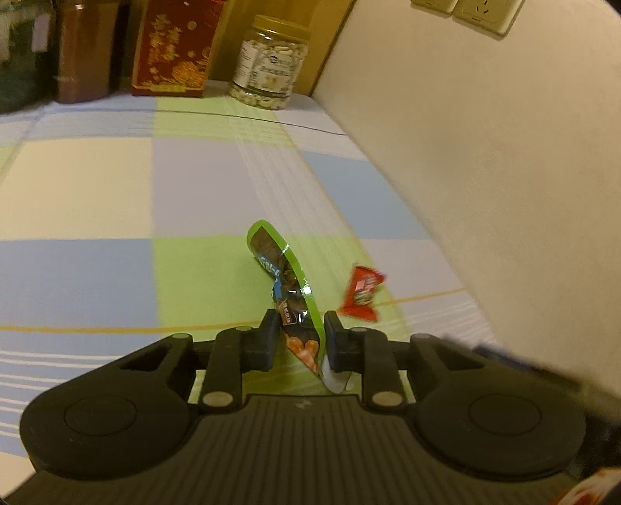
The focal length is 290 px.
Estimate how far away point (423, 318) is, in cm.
22.6
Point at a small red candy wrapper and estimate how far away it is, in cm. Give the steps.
Pixel: (361, 292)
Endpoints: (357, 318), (370, 268)
Span in the image = √((370 - 357)² + (318 - 268)²) = 52 px
Real span ≈ 3.9 cm
Depth = focal length × real span / span in the image = 290 × 3.9 / 52 = 21.8 cm
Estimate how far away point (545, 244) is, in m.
0.20
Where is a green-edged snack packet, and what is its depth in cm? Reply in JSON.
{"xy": [290, 295], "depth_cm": 15.0}
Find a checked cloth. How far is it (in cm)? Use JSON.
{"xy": [117, 194], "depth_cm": 19.8}
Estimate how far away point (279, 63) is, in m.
0.35
